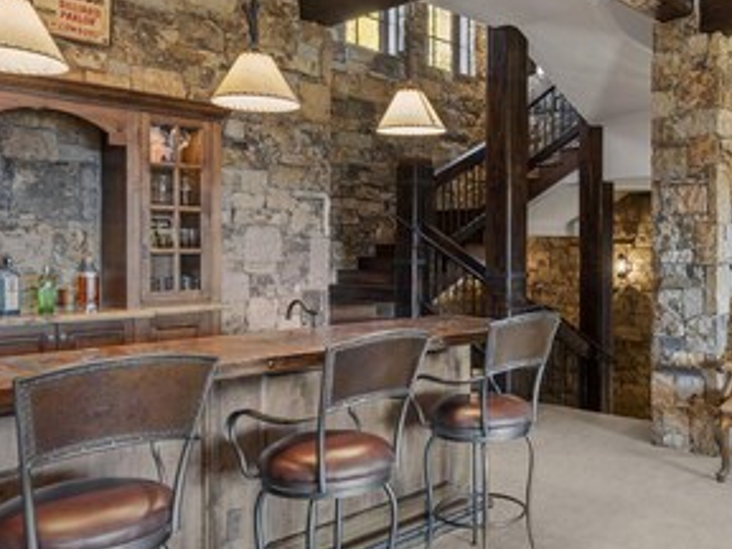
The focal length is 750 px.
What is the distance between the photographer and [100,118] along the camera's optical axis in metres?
4.52

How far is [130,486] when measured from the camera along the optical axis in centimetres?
205

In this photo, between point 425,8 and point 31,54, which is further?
point 425,8

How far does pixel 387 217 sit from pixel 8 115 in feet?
12.8

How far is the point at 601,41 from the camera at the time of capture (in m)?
5.69

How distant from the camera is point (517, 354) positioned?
9.11 ft

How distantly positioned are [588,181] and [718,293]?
2.67 meters

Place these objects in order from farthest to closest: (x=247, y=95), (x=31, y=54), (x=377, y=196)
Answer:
(x=377, y=196) > (x=247, y=95) > (x=31, y=54)

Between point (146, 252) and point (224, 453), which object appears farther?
point (146, 252)

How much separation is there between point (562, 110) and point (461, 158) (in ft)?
4.37

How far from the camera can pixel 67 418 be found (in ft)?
5.96

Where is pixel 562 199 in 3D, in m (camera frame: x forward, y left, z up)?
(7.91, -2.18, 0.82)

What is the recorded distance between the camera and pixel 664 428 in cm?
467

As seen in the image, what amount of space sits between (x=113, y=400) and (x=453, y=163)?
5.96 meters

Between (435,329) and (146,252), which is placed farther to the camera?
(146,252)

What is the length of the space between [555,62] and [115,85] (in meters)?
3.44

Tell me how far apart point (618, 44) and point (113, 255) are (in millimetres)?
3955

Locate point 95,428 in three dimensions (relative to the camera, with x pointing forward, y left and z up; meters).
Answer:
(1.87, 0.60, -0.35)

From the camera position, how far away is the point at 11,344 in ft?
13.8

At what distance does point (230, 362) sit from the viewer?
2.57 m

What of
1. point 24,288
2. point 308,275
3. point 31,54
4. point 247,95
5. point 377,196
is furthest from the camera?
point 377,196

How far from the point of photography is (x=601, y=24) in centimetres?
544

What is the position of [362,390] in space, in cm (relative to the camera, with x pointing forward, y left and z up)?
(237, 0, -36)
